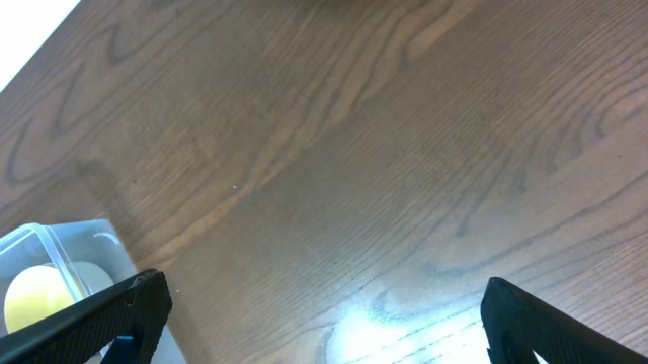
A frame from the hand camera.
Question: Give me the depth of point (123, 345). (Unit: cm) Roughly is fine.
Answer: 8

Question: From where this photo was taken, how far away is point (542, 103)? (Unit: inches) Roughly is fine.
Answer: 13

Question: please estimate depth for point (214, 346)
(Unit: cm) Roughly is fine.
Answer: 41

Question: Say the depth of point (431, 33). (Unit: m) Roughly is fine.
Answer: 0.34

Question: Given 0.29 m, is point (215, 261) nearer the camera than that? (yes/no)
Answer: no

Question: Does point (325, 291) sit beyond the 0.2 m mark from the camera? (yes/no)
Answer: yes

